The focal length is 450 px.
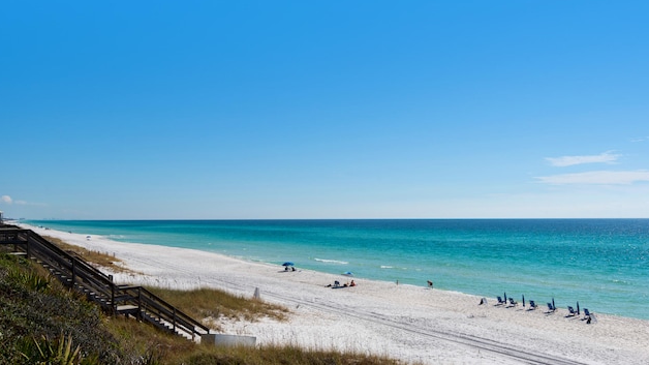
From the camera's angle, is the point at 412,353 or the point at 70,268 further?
the point at 412,353

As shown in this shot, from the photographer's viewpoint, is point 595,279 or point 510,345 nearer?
point 510,345

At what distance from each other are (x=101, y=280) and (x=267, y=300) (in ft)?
45.8

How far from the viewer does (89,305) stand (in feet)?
37.3

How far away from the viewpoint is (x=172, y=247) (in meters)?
75.0

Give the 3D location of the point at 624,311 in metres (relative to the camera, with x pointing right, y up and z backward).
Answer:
(19.69, -8.49, -29.29)

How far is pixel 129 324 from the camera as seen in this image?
1260 cm

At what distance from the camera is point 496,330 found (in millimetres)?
21724

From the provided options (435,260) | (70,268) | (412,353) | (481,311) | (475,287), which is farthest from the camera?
(435,260)

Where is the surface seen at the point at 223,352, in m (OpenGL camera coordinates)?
(-2.52, -4.25, -11.17)

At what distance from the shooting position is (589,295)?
116ft

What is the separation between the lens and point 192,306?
1972cm

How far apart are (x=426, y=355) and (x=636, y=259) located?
213 feet

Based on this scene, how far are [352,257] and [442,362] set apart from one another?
47896 millimetres

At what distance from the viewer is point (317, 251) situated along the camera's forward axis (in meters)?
72.7

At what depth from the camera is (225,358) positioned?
34.9 ft

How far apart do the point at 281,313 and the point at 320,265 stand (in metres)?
32.1

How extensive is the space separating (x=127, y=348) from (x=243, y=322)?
384 inches

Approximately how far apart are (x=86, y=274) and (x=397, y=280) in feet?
99.2

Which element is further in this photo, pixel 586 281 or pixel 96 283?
pixel 586 281

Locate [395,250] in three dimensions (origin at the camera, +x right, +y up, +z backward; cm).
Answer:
(1184, -1146, -7466)

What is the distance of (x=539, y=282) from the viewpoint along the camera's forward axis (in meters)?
41.7

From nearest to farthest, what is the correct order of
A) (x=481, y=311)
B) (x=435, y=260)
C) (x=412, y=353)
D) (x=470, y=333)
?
1. (x=412, y=353)
2. (x=470, y=333)
3. (x=481, y=311)
4. (x=435, y=260)
